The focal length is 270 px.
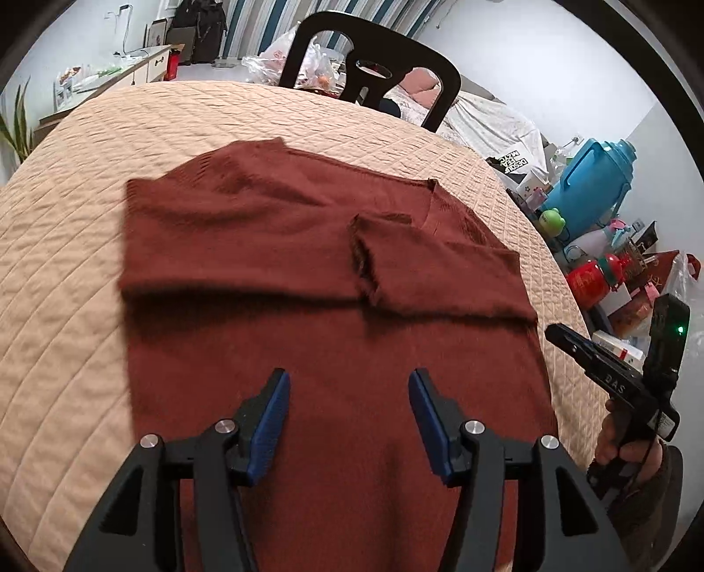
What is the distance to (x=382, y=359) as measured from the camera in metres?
0.158

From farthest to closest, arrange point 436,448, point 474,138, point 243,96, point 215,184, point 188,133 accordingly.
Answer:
1. point 474,138
2. point 243,96
3. point 188,133
4. point 215,184
5. point 436,448

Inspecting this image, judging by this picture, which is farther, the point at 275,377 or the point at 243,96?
the point at 243,96

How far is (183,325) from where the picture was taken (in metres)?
0.121

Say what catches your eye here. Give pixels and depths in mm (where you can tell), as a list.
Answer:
- quilted beige table cover (66, 246)
- black chair (374, 57)
- blue jug (590, 185)
- rust-brown knitted sweater (263, 246): 154 mm
- green toy (551, 219): 457 mm
- red bottle (588, 281)

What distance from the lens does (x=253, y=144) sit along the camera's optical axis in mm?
201

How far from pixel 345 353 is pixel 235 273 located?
0.243 ft

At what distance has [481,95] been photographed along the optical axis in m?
1.687

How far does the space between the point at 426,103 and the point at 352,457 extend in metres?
2.743

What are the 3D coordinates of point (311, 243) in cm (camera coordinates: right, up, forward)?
(-2.2, 3.9, 17.0)

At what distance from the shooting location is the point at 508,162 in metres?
1.395

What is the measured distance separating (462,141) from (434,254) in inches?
84.35

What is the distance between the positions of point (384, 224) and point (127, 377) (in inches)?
7.65

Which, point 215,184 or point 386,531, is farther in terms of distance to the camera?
point 215,184

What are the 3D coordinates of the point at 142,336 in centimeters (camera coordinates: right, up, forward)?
(-10.5, -1.7, 10.9)

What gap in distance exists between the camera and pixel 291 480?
0.346 feet

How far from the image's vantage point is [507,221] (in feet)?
1.246

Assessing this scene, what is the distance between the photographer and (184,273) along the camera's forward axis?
116 millimetres
